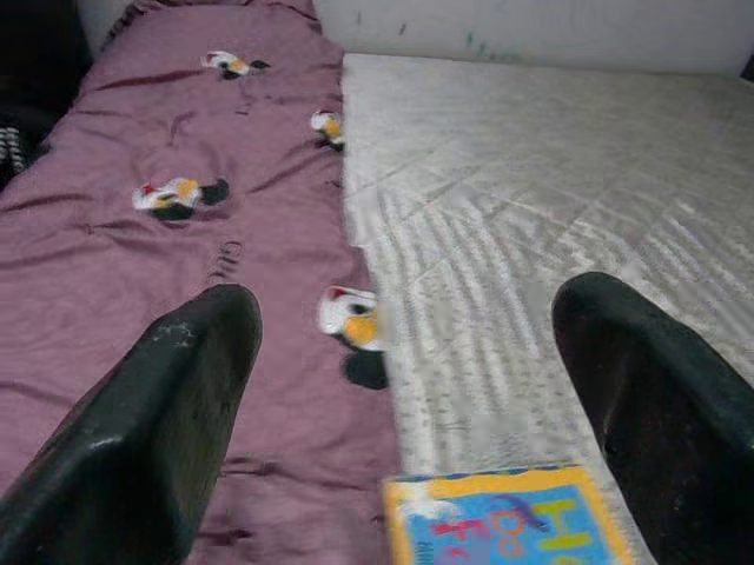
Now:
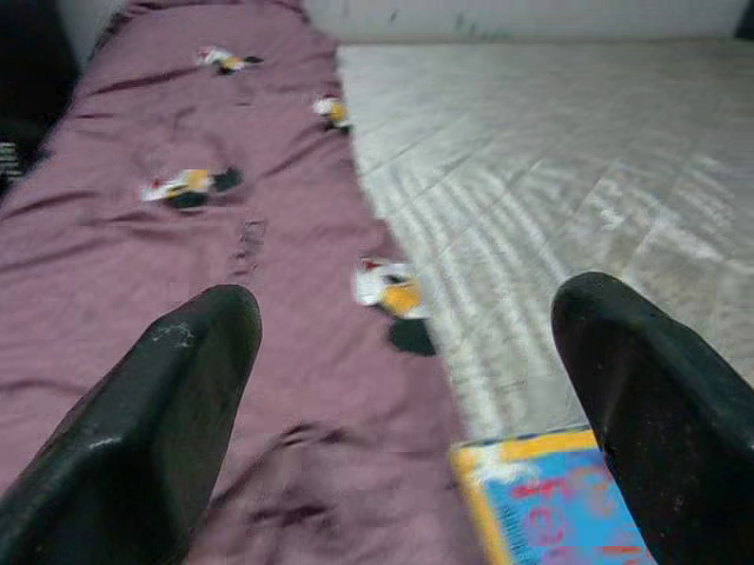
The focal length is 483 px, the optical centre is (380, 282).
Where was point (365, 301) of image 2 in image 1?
[327, 330]
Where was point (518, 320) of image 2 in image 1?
[471, 359]
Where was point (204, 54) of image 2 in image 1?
[211, 56]
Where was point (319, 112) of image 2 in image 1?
[314, 127]
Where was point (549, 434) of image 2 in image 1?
[479, 475]
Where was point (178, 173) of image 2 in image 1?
[170, 181]
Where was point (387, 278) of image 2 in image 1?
[352, 307]
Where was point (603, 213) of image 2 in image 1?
[574, 255]
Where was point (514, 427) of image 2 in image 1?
[448, 465]
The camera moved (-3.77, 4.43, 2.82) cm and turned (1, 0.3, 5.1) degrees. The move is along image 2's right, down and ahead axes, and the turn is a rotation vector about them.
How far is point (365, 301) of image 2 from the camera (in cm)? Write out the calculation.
Match in image 1: (327, 330)
Lens distortion: small
With the camera's turn undone = (327, 330) rotated by (-1, -0.3, -5.1) degrees = (329, 343)
Parallax in y = 343 - 301 = 42 px
Pixels from centre = 343 - 282 = 61 px
Depth = (focal length * move down - pixels from centre * move ahead) / parallax = (483 * 4.43 - 61 * 2.82) / 42 = (2139.69 - 172.02) / 42 = 1967.67 / 42 = 46.8 cm
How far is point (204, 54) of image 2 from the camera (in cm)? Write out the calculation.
Match in image 1: (211, 56)
Lens distortion: small
With the camera's turn undone = (211, 56) rotated by (-1, -0.3, -5.1) degrees = (191, 82)
Parallax in y = 82 - 54 = 28 px
Pixels from centre = 82 - 282 = -200 px
Depth = (focal length * move down - pixels from centre * move ahead) / parallax = (483 * 4.43 - (-200) * 2.82) / 28 = (2139.69 - (-564)) / 28 = 2703.69 / 28 = 96.6 cm
